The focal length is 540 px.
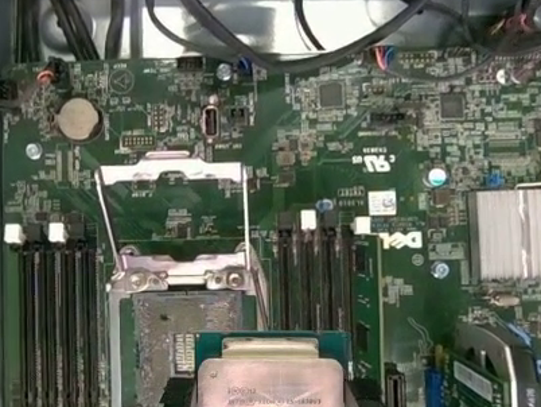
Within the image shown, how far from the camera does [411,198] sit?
0.851 ft

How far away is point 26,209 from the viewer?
0.253m

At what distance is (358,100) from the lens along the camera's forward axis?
26.0 centimetres

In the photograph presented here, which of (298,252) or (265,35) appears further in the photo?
(265,35)

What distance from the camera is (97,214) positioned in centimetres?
25.4

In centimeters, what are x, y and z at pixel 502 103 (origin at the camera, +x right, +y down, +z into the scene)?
(11.2, -4.9, 26.2)

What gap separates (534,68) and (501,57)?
17 mm

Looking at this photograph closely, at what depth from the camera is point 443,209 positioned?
0.852ft

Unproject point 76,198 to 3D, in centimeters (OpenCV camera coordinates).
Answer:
(-9.4, -0.2, 25.4)

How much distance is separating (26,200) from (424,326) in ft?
0.659

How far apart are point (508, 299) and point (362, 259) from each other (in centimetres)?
7.6

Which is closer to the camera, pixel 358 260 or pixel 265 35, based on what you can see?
pixel 358 260

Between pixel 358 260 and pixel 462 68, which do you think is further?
pixel 462 68

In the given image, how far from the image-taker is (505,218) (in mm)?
250

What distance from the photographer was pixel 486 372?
202 millimetres

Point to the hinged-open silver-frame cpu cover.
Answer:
(137, 173)

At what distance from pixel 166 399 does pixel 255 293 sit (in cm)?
11.9

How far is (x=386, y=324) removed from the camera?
0.258 meters
